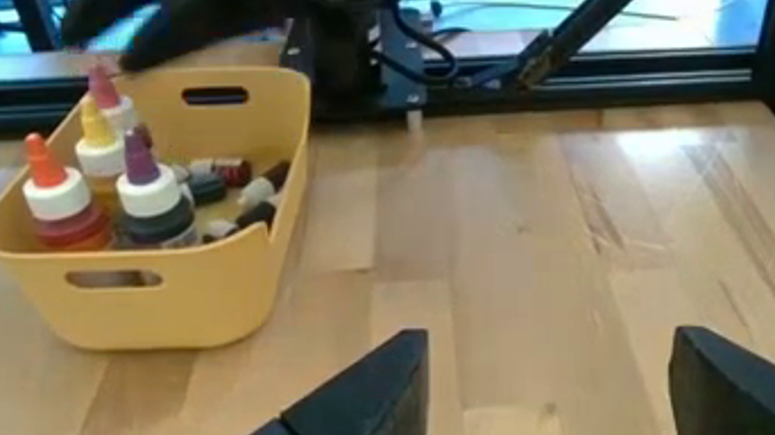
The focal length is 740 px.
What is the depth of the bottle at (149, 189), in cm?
34.0
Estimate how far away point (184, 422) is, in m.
0.359
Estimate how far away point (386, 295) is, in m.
0.431
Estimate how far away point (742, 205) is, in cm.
50.1
